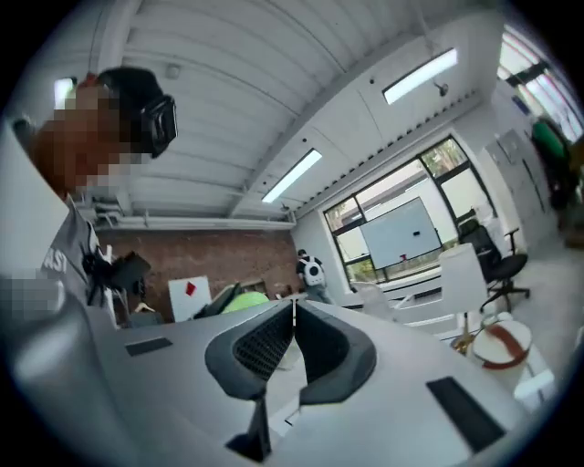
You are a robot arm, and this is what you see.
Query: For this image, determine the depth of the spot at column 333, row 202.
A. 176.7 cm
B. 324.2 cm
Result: B
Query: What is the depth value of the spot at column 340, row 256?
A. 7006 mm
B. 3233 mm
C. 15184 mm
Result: B
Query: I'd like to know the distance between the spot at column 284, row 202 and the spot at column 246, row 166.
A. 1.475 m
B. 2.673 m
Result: A
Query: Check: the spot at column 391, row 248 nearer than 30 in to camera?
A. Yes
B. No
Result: B
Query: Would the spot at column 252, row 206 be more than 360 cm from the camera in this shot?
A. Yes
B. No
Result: B
